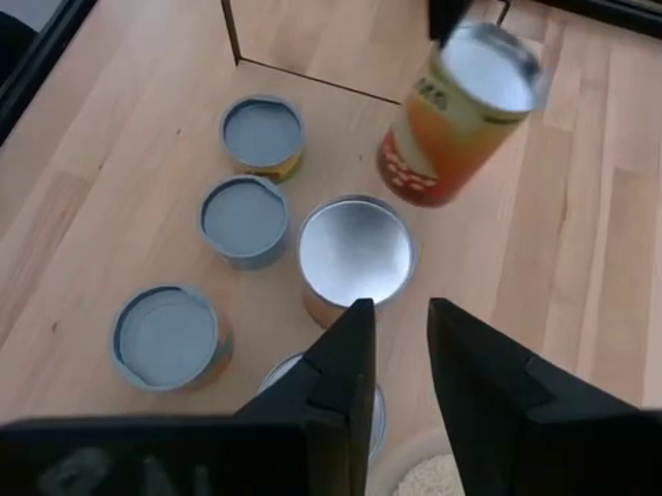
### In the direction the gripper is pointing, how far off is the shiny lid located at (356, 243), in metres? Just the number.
0.144

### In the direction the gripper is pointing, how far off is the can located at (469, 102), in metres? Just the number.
0.143

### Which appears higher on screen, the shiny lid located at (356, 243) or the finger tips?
The shiny lid located at (356, 243)

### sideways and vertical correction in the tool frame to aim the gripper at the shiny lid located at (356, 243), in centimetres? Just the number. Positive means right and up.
(-1.8, -3.2)

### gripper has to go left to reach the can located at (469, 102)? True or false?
False

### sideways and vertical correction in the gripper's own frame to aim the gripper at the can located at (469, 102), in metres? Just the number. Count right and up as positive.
(0.041, 0.045)

